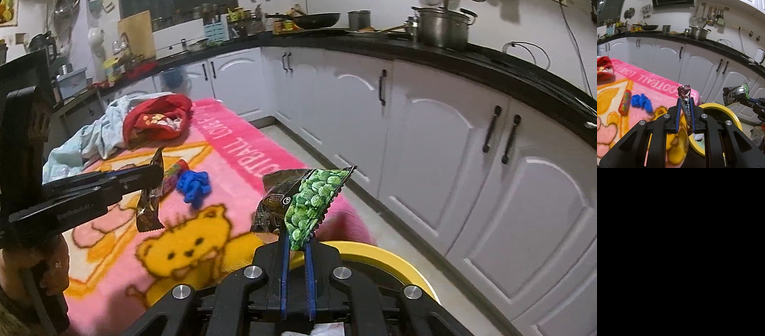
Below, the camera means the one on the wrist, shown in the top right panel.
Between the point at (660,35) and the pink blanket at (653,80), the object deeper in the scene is the point at (660,35).
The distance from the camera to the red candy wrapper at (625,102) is 20 cm.
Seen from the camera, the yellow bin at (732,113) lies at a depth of 33 cm.
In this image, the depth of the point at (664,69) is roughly 97 cm.
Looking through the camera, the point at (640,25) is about 86 cm away.
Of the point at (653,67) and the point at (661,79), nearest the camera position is the point at (661,79).
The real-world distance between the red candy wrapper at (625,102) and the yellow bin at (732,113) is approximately 46 cm.
